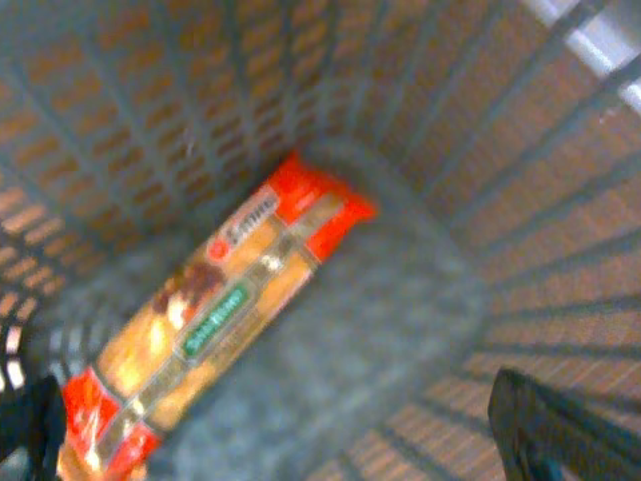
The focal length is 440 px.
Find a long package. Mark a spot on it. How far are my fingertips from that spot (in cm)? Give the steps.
Where the fingertips would meet: pixel (276, 395), depth ≈ 9.5 cm
Long package: pixel (188, 333), depth ≈ 34.7 cm
Ahead = object depth − fingertip depth = 34.7 − 9.5 = 25.2 cm
Right of the fingertips ≈ -7.2 cm
Down from the fingertips ≈ 3.9 cm
Distance = √(ahead² + right² + down²) = √(25.2² + (-7.2)² + 3.9²) = 26.5 cm
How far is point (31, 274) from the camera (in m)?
0.338
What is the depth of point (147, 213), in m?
0.357
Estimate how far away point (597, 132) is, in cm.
20.8
